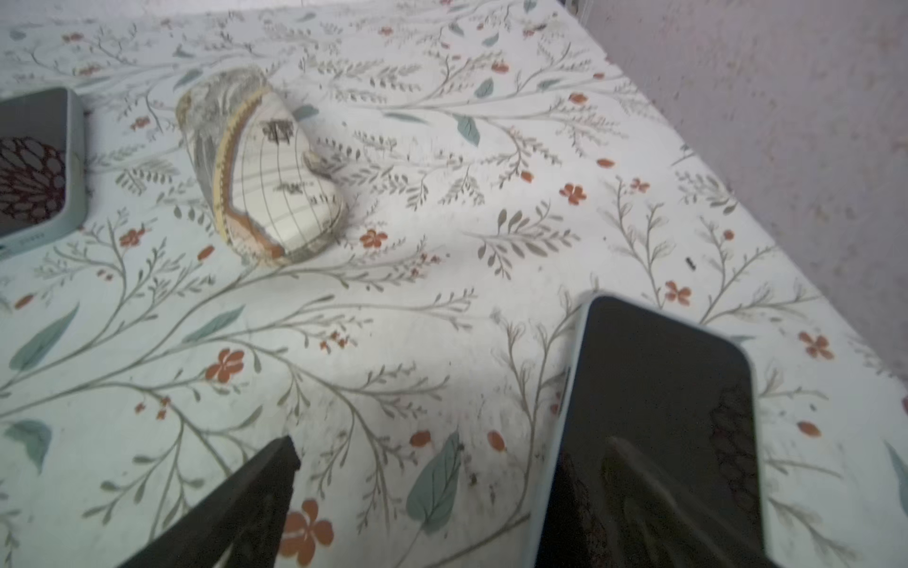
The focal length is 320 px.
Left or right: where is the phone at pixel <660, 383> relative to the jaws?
Hmm, right.

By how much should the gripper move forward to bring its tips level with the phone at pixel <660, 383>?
42 millimeters from the fingertips.

